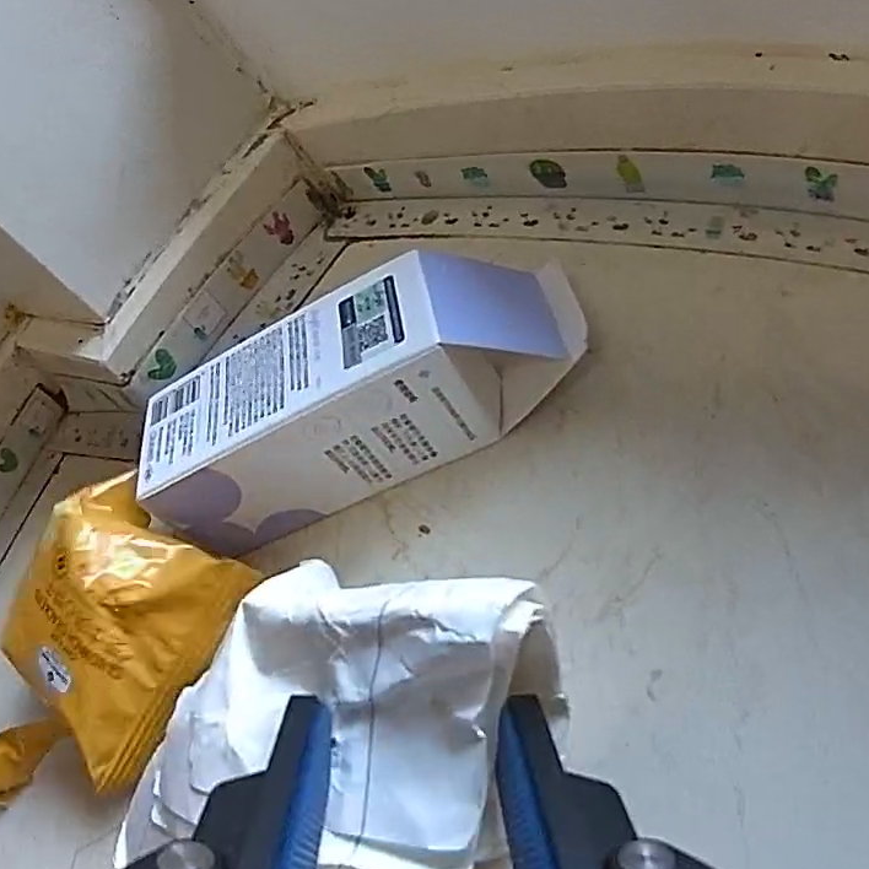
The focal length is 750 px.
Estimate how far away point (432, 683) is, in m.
0.112
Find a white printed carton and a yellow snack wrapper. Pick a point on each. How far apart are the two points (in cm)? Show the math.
White printed carton: pixel (336, 401), depth ≈ 15.7 cm
Yellow snack wrapper: pixel (115, 622), depth ≈ 16.7 cm
Difference across the image ≈ 7.3 cm
Depth difference = 16.7 - 15.7 = 1.0 cm
Distance = √(difference across the image² + depth difference²) = √(7.3² + 1.0²) = 7.4 cm
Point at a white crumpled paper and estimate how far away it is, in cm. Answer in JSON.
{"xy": [398, 659], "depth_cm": 11.4}
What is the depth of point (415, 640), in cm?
11.2
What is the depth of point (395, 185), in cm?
23.4
